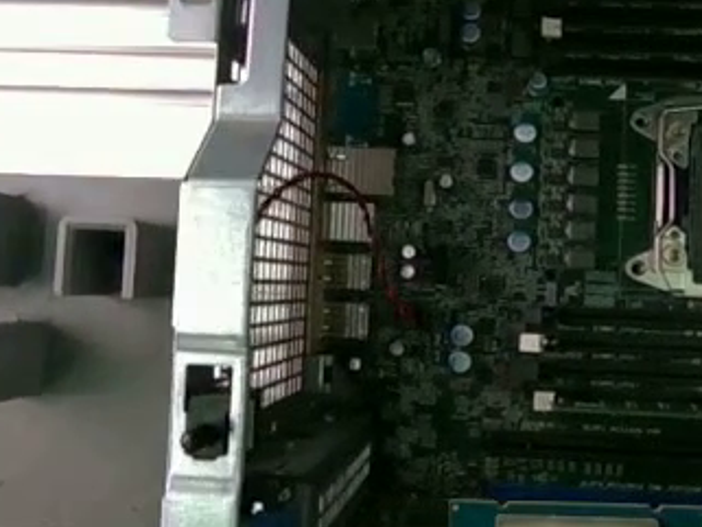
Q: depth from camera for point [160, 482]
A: approx. 36.2 cm
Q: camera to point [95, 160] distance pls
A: approx. 37.5 cm
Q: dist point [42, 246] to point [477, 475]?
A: approx. 20.1 cm
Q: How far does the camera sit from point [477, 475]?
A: approx. 32.3 cm
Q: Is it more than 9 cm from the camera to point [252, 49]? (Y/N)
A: Y
